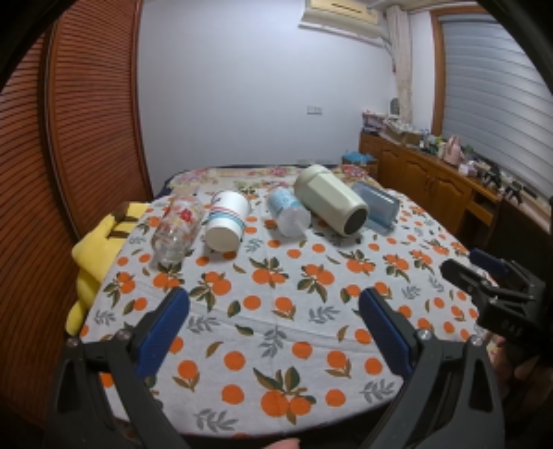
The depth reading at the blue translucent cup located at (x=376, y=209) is 14.7 inches.
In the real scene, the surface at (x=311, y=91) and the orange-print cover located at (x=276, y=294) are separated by 88.4 inches, point to point.
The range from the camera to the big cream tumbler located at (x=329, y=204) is 13.3 inches.
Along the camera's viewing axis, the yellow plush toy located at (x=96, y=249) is 15.1 inches out.
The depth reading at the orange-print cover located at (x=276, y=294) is 9.9 inches.
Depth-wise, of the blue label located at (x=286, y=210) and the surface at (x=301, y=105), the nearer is the blue label located at (x=286, y=210).
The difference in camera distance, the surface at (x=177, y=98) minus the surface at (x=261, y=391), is 59.3 inches.
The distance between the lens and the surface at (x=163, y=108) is 66.2 inches.
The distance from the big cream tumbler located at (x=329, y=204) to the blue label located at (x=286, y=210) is 2.9 inches.
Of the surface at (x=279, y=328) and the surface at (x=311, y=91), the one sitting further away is the surface at (x=311, y=91).
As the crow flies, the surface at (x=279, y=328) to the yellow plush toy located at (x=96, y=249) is 18.9 inches.
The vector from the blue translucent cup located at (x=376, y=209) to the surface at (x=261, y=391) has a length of 14.0 inches.
